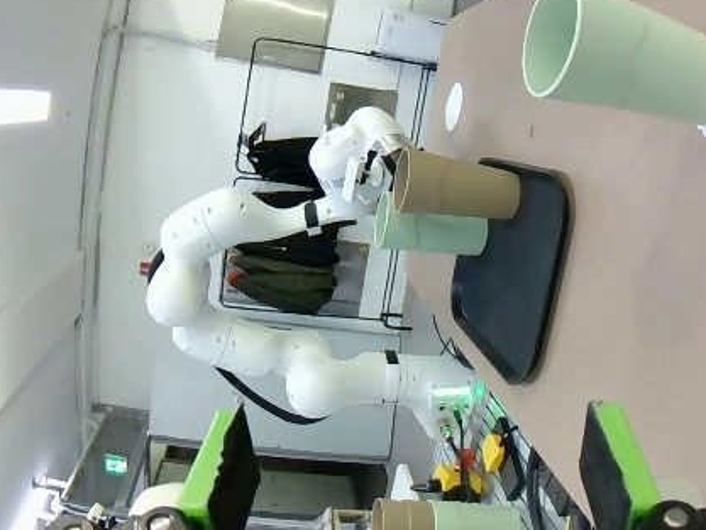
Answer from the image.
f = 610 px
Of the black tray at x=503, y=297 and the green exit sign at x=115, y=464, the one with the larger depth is the green exit sign.
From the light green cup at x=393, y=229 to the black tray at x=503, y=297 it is 18.6cm.
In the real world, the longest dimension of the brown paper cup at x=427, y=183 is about 16.3cm.
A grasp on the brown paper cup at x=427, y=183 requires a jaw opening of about 7.0cm.
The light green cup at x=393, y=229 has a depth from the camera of 87.9cm.
